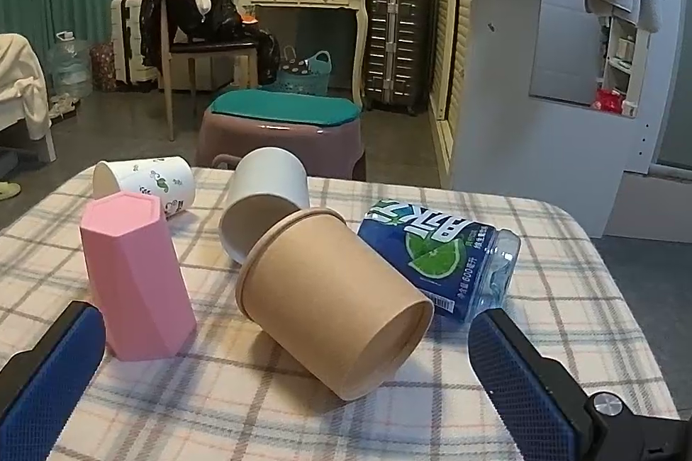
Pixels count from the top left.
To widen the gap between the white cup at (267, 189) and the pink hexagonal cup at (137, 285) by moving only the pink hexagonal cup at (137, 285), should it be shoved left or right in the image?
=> left
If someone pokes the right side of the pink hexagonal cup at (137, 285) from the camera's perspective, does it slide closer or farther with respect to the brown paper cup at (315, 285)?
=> farther
